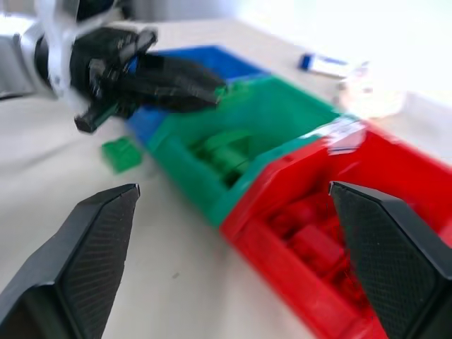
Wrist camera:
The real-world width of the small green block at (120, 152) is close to 3.4 cm.
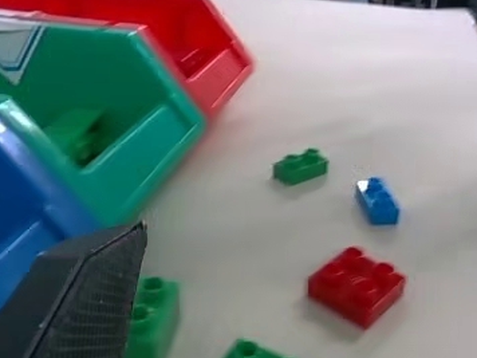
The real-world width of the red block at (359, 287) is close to 3.4 cm.
